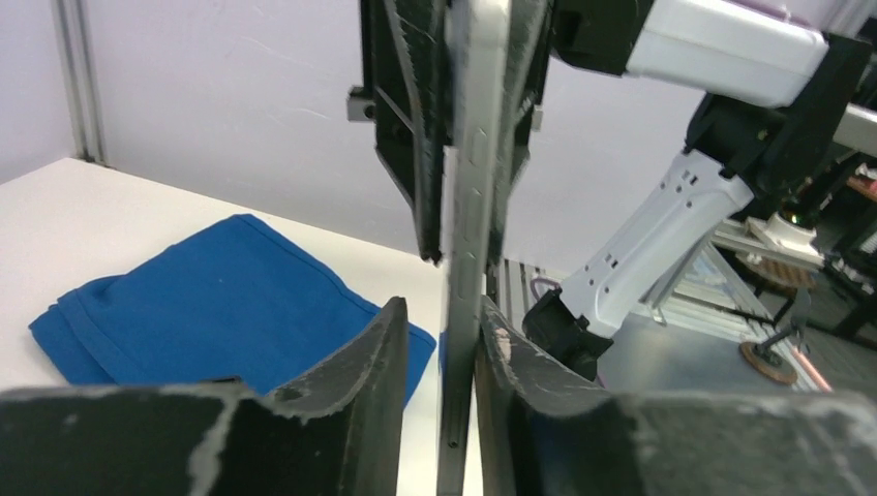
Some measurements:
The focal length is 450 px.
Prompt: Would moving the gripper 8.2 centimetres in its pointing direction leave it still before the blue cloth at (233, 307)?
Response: yes

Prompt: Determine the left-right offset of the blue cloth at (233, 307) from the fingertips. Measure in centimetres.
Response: Close to 23.2 centimetres left.

